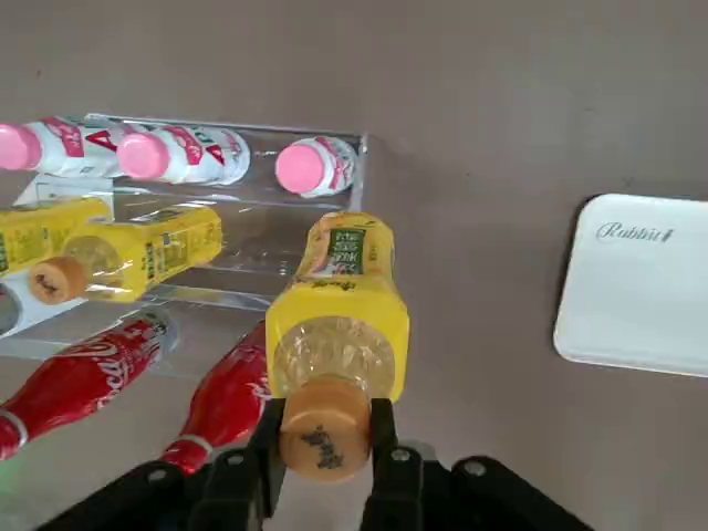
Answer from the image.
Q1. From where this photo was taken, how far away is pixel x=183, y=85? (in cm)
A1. 54.2 centimetres

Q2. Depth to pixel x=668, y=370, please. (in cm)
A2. 55.9 centimetres

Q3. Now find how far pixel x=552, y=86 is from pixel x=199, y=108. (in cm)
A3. 43.3 centimetres

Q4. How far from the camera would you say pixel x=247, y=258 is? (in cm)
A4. 58.3 centimetres

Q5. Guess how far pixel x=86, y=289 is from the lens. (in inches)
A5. 12.1 inches

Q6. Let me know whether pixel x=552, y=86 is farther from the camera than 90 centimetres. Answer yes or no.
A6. no

